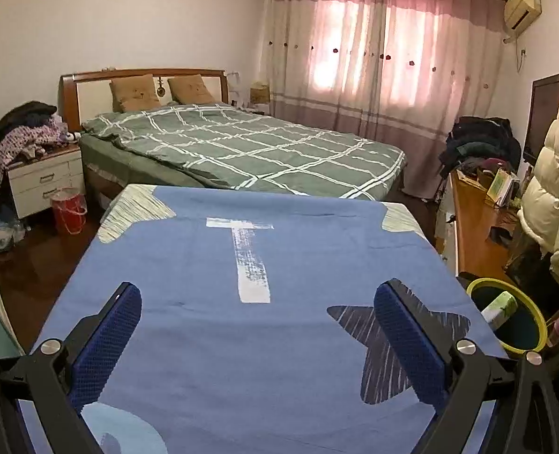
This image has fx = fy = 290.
- The spot at column 301, row 248 closer than the spot at column 138, row 11?
- yes
- The spot at column 255, row 74 closer than the spot at column 219, row 54?
- no
- The spot at column 311, row 119 closer than the spot at column 314, row 355?
- no
- What depth would a depth sensor at the camera report for the spot at column 235, row 117?
- 270cm
